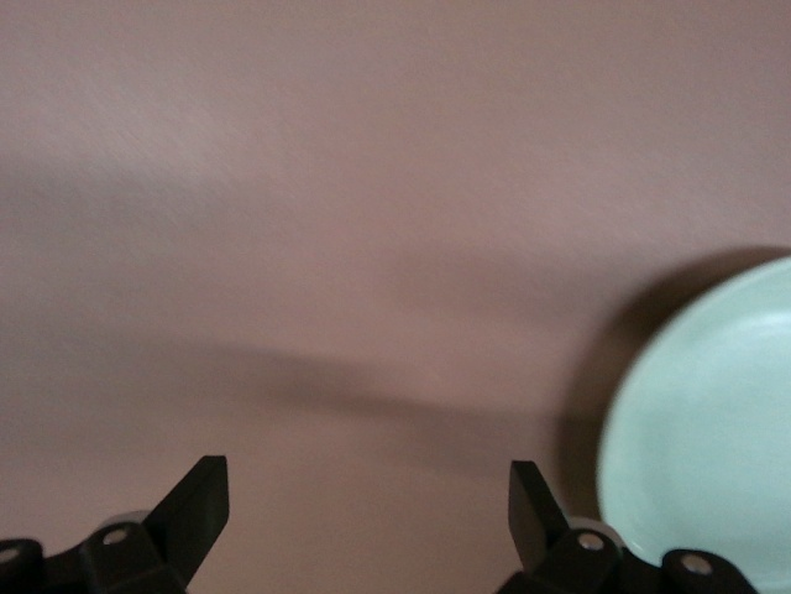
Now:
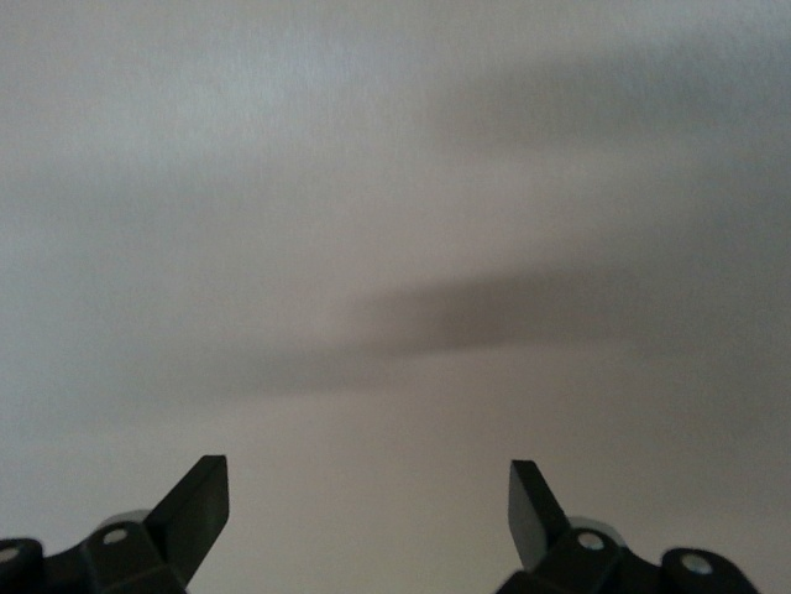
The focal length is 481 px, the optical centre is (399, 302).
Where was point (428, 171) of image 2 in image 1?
out of view
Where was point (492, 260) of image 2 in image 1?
[12, 356]
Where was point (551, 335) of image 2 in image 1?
[60, 445]
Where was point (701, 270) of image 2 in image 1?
[199, 421]
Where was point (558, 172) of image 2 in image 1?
[82, 296]
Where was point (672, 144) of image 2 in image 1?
[181, 303]
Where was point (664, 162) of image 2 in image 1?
[173, 317]
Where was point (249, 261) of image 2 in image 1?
out of view
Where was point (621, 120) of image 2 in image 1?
[140, 270]
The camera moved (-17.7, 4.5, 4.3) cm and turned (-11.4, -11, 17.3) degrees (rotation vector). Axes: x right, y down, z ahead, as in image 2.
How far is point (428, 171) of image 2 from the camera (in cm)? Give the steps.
In image 1: out of view, so can't triangulate
Estimated depth ≈ 21.3 cm
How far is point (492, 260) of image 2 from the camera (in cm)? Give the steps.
In image 1: (12, 356)
Lens distortion: small
Corrected for the turn = (12, 356) rotated by (11.4, 11, -17.3) degrees = (165, 345)
Shift in x = 165 - 492 = -327 px
Pixels from centre = 165 - 399 = -234 px
Depth = (focal length * move right - pixels from centre * move ahead) / shift = (481 * (-17.7) - (-234) * 4.3) / (-327) = (-8513.7 - (-1006.2)) / (-327) = -7507.5 / (-327) = 23.0 cm
